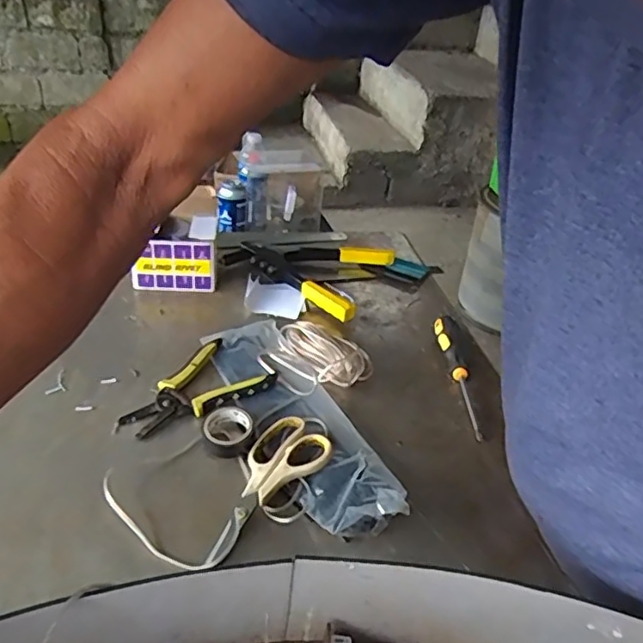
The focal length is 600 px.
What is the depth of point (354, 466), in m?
0.62
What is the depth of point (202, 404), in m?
0.65
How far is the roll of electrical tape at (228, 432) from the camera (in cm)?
60.1
